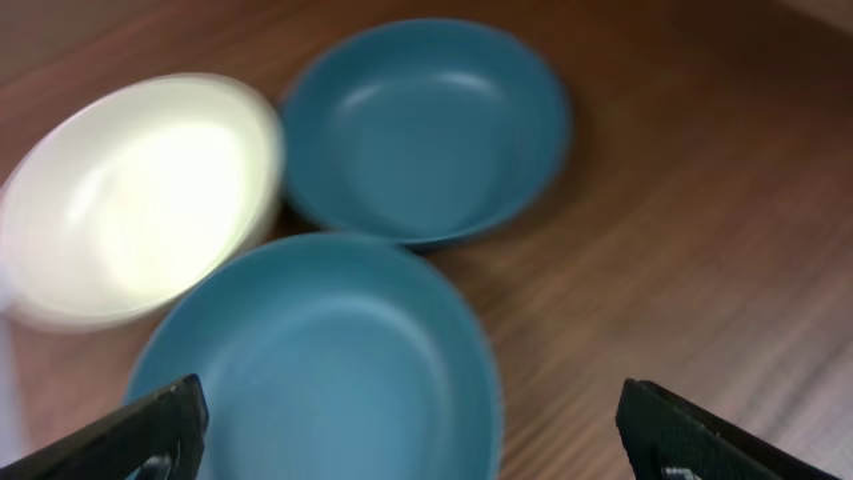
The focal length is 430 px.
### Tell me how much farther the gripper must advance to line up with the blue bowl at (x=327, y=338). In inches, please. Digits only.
6.2

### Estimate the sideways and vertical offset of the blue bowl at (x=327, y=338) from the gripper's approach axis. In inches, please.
left 2.5, down 4.2

